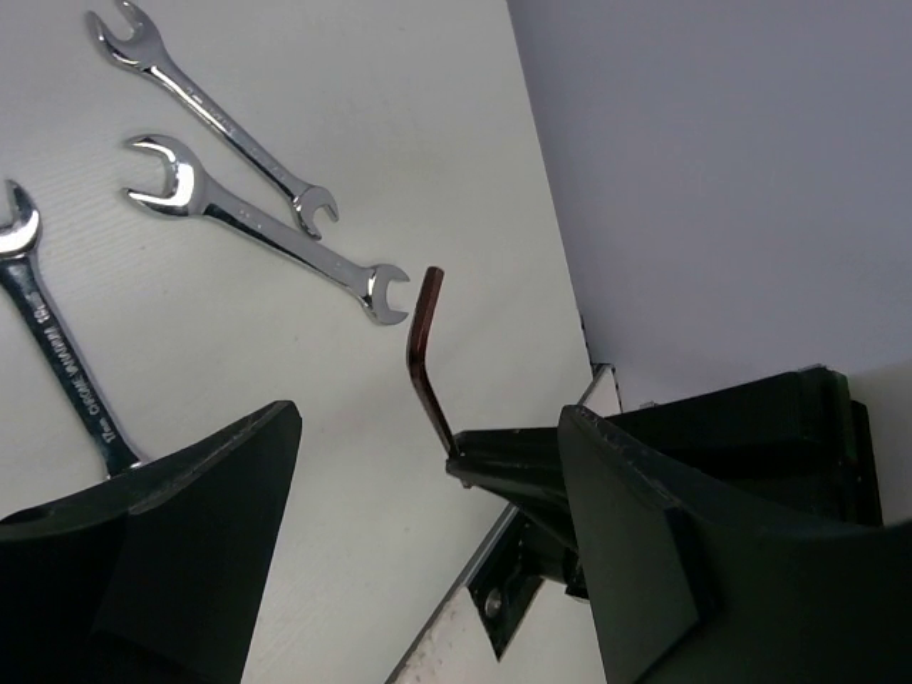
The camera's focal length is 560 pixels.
In the camera's view, which direction should the gripper travel to reach the small wrench seen at (144, 56), right or left?
Answer:
left
With columns numbered from the left edge, is the column shift that would bring the small wrench seen at (144, 56) to the centre positive or negative?
Answer:
positive
If the gripper is at the image centre, which way, left or right, must it move in the image to get away from the silver wrench seen at (20, 278)?
Answer:
right
